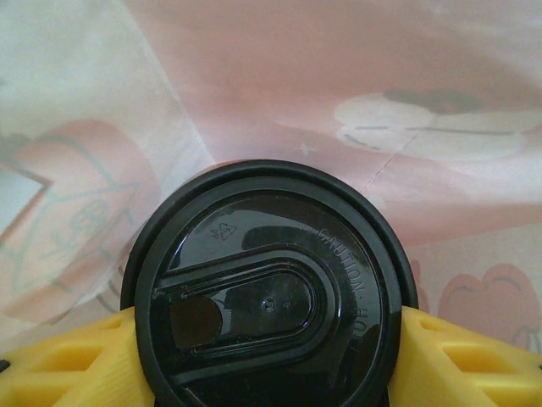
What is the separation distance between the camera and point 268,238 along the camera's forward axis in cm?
9.2

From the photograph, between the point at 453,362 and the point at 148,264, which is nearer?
the point at 453,362

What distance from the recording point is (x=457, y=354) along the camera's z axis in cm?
6.9

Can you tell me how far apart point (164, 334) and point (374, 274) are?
0.185ft

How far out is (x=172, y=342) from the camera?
82 mm

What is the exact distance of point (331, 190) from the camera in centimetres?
9.5

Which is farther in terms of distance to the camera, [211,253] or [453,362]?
[211,253]

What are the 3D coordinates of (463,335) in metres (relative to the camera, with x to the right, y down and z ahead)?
(0.044, 0.030, 0.074)

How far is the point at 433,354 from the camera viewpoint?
0.069 metres

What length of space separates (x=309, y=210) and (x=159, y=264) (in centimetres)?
4.3

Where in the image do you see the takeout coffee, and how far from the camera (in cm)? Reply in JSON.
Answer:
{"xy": [268, 288], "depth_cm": 8.9}

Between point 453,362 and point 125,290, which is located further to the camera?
point 125,290

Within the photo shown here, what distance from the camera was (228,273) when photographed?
0.288 feet

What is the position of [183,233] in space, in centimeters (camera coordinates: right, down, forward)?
(-2.2, 0.8, 8.9)

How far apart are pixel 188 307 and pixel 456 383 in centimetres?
6.1

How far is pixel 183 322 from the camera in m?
0.084

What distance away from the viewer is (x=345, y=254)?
0.298 ft
